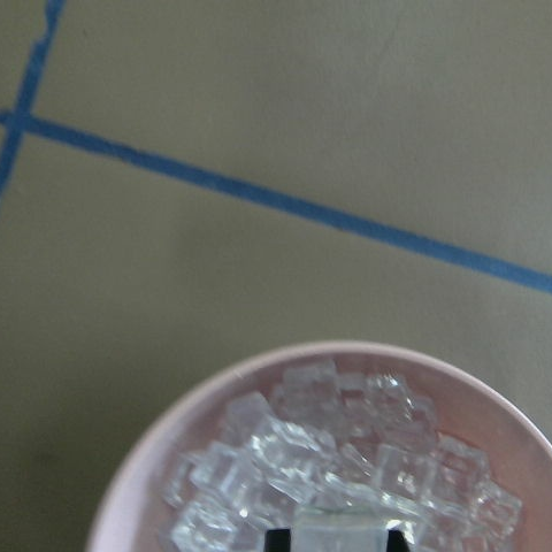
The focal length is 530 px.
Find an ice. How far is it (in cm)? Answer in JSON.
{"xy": [404, 472], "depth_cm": 24.9}
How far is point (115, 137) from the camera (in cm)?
30.2
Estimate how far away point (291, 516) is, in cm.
23.8
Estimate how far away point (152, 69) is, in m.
0.30
